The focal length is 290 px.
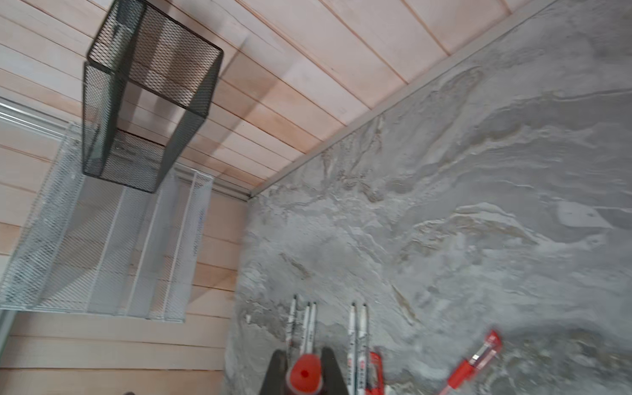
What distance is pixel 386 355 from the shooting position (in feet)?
1.165

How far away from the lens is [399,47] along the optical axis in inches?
17.34

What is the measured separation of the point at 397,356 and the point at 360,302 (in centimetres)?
8.5

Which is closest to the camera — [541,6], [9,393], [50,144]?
[541,6]

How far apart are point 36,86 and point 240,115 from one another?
1.300 ft

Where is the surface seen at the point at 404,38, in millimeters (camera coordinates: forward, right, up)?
(425, 127, 216)

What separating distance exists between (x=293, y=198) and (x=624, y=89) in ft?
1.673

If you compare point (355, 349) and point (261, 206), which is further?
point (261, 206)

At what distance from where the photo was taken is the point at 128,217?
620 mm

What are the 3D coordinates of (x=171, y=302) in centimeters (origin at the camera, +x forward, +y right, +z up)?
(59.7, -31.4, -21.1)

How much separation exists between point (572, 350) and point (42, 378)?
812mm

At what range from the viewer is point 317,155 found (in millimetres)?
622

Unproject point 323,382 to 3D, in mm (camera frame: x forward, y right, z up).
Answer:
(76, 2, -46)

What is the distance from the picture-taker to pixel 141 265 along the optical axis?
23.74 inches

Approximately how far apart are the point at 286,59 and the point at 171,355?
2.176 feet

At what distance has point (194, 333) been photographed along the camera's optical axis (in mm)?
700

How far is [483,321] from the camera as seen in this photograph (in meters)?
0.284

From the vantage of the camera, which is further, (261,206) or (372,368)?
(261,206)

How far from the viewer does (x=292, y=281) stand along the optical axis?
0.561 m

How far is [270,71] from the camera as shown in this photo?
50.6cm

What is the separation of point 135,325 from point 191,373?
0.171m

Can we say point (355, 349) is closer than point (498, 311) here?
No

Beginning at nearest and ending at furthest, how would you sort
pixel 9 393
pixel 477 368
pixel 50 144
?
1. pixel 477 368
2. pixel 9 393
3. pixel 50 144
